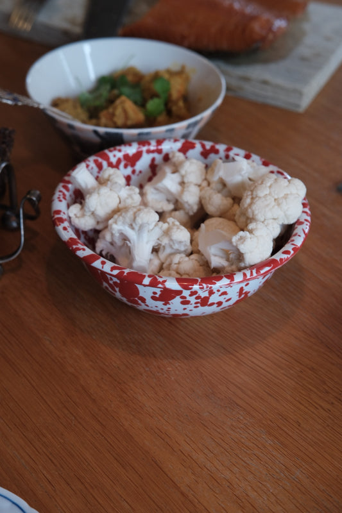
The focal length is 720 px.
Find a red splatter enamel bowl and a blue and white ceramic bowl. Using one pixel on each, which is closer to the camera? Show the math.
Red splatter enamel bowl: pixel (158, 285), depth ~ 39.9 cm
Blue and white ceramic bowl: pixel (111, 58), depth ~ 62.8 cm
Compare the depths: 39.9 < 62.8
Answer: red splatter enamel bowl
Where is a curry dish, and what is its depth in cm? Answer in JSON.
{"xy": [132, 99], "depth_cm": 57.5}
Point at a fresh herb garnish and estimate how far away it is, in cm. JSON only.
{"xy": [128, 92], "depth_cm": 57.5}
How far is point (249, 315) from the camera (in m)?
0.470
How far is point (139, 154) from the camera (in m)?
0.496
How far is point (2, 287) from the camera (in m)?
0.483
